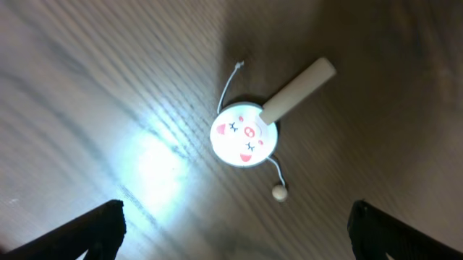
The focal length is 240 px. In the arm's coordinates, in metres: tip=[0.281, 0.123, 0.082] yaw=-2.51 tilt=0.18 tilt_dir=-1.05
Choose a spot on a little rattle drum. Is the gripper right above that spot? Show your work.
Little rattle drum: pixel (243, 129)
Where the gripper would land: (229, 144)
Error right in the image ≈ 0.010 m
Error up in the image ≈ 0.012 m
Image right, in the arm's axes = (cos(yaw), sin(yaw)) = (cos(-2.51), sin(-2.51)) = (-0.807, -0.590)
Image up, in the arm's axes = (-sin(yaw), cos(yaw)) = (0.590, -0.807)
Move = error right × image right + error up × image up = 0.010 × (-0.807, -0.590) + 0.012 × (0.590, -0.807) = (-0.001, -0.016) m
Target = tip + move = (0.281, 0.123) + (-0.001, -0.016) = (0.280, 0.107) m
Distance to move = √((-0.001)² + (-0.016)²) = 0.016 m
Lined up (within 0.02 m)? 0.016 < 0.02, so yes
